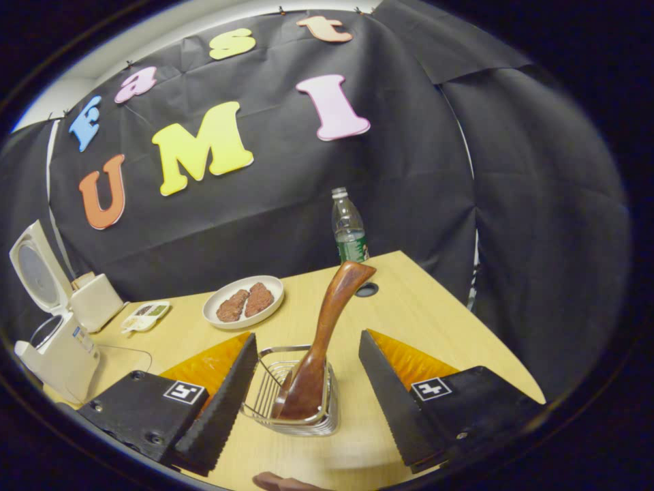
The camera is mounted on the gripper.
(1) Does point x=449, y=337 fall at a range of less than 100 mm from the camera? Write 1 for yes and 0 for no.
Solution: 0
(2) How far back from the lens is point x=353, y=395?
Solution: I'd estimate 19.9 cm.
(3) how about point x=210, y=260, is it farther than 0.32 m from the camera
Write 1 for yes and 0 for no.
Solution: 1
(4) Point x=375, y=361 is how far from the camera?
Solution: Around 11.1 cm.
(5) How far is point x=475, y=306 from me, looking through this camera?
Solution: Estimated at 78.5 cm.
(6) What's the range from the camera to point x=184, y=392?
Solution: I'd estimate 5.3 cm.
